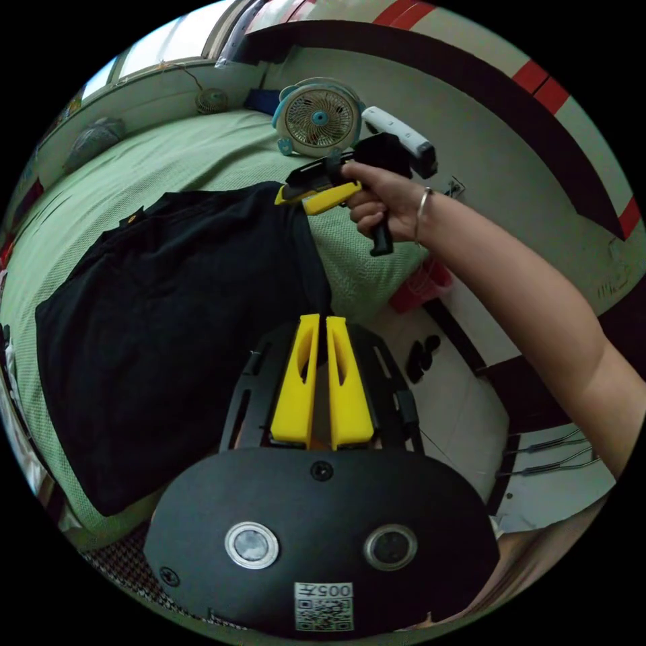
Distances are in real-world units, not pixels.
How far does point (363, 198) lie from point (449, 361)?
1.545m

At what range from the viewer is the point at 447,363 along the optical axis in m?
1.337

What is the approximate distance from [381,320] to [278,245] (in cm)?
102.4

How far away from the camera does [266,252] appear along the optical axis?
348 millimetres

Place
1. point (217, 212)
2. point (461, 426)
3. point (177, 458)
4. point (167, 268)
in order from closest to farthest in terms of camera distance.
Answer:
1. point (177, 458)
2. point (167, 268)
3. point (217, 212)
4. point (461, 426)

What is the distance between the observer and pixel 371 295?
1.514 ft

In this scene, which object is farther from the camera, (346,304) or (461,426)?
(461,426)

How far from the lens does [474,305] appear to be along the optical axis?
1.151 metres

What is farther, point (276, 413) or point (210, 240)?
point (210, 240)

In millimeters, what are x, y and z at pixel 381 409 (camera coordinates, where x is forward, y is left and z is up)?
(72, -22, -33)

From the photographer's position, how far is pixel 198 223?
312 mm

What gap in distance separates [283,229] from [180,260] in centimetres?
22.6

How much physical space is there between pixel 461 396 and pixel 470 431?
0.318 metres

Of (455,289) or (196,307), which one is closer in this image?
(196,307)

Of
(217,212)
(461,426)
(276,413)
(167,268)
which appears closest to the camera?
(276,413)

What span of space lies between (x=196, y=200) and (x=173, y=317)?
305 mm

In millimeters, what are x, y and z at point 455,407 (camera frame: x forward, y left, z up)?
(1190, -991, -605)

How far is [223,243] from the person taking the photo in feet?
1.051

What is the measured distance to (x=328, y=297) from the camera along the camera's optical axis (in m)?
0.348

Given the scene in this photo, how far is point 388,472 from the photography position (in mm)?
46

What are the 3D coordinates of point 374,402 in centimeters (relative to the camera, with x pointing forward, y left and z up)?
(7.4, -2.0, -3.0)

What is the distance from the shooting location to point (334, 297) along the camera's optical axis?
39.4 cm

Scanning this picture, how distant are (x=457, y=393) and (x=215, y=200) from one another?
178.1cm
